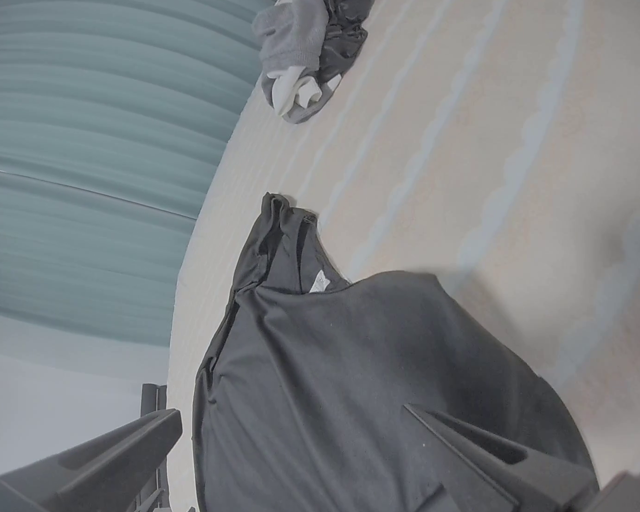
<question>How much farther off is point (320, 325) than point (464, 327), in centimetres? Spell it out.</question>
<answer>Ten centimetres</answer>
<question>Give the depth of point (391, 306) relative to the camera. Use centimetres. Spell it out.</question>
<answer>Fourteen centimetres</answer>
<question>What distance is point (345, 285) from the camera at, in centimetres? Spell it out.</question>
<answer>Twenty centimetres</answer>
<question>I want to know how far point (80, 424) is from the camera. Use centimetres. Spell it out.</question>
<answer>One hundred twenty-five centimetres</answer>
